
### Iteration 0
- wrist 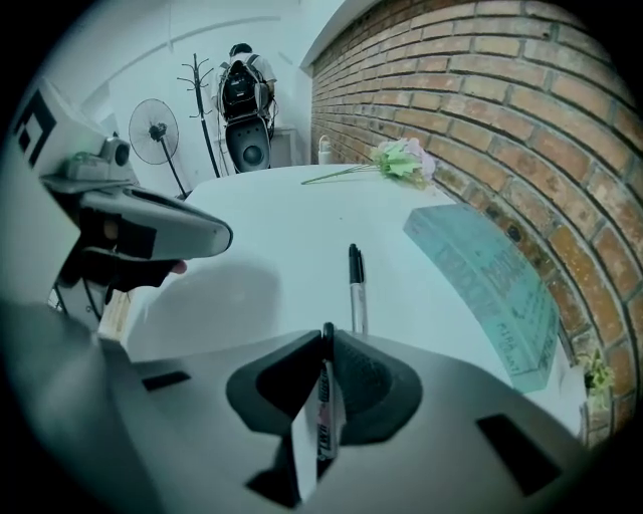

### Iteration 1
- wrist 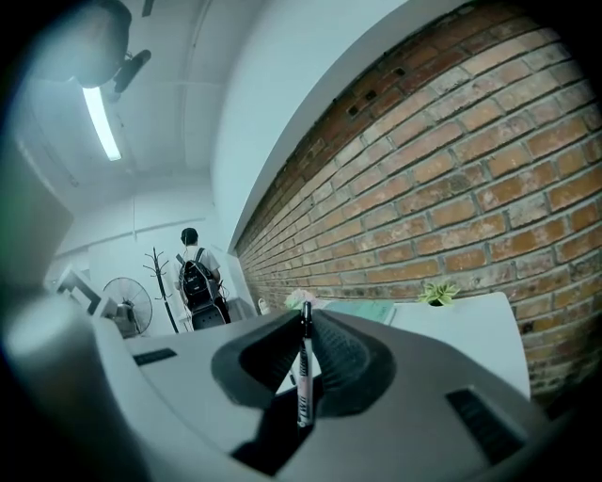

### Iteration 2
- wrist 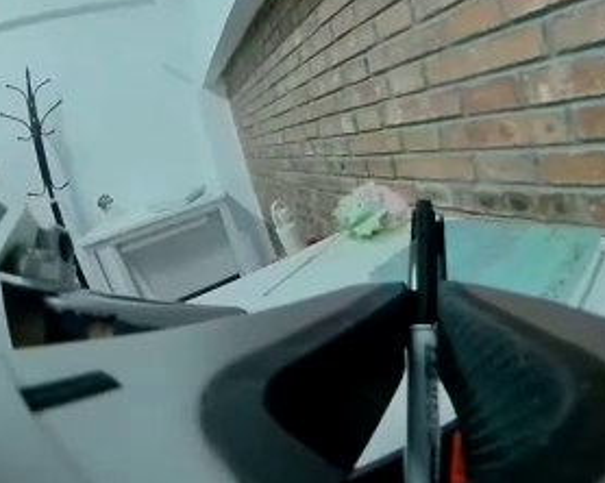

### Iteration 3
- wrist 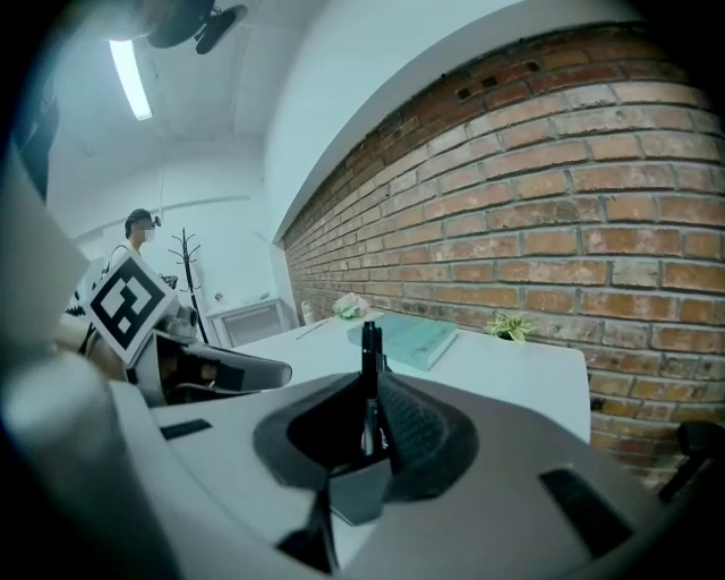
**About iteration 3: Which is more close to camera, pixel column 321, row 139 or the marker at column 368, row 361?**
The marker at column 368, row 361

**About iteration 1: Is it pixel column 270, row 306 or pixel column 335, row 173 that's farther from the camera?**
Pixel column 270, row 306

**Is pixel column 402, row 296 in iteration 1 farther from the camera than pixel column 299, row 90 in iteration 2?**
No

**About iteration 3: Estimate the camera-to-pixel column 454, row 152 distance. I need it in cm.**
About 34.1 centimeters

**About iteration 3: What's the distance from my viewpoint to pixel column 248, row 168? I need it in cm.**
About 183.1 centimeters

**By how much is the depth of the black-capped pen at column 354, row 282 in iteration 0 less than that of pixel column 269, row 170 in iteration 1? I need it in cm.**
51.3 centimeters

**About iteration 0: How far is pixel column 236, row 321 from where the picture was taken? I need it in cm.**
About 11.2 centimeters

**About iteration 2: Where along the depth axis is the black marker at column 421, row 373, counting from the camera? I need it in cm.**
About 11.6 centimeters

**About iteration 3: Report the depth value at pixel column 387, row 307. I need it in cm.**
About 67.9 centimeters

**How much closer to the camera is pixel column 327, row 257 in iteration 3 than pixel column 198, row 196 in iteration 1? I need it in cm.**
109.9 centimeters

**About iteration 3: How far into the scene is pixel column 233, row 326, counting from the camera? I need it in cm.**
About 175.2 centimeters

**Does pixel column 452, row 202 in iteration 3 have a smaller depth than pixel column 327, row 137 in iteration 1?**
Yes

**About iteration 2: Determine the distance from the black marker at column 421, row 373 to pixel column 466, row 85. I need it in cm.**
About 45.5 centimeters

